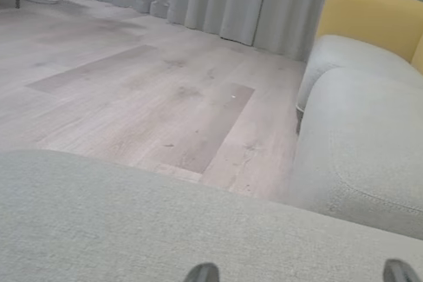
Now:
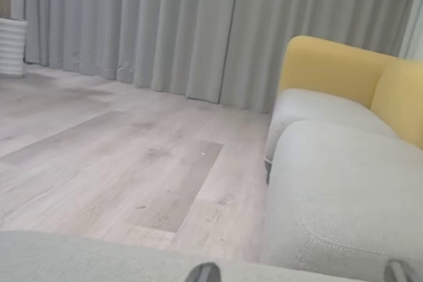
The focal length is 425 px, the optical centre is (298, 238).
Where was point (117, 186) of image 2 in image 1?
[146, 122]
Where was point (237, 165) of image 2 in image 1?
[267, 111]
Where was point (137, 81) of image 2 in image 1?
[170, 17]
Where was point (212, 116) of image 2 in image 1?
[245, 59]
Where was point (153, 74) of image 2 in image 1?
[188, 10]
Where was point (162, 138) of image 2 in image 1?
[193, 77]
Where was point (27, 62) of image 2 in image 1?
out of view
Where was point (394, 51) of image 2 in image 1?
out of view
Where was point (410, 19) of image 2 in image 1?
out of view
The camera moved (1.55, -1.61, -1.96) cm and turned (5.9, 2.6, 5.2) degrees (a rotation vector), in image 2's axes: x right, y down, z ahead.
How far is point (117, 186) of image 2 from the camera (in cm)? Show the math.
Match in image 1: (146, 122)
Lens distortion: small
With the camera's turn undone = (146, 122) rotated by (-5.9, -2.6, -5.2) degrees = (119, 181)
Disparity in y = 181 − 186 = -5 px, too small to triangulate
Depth ≈ 156.3 cm
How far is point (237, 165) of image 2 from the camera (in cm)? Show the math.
Match in image 1: (267, 111)
Lens distortion: small
With the camera's turn undone = (267, 111) rotated by (-5.9, -2.6, -5.2) degrees = (239, 161)
Disparity in y = 161 − 165 = -4 px, too small to triangulate
Depth ≈ 213.1 cm
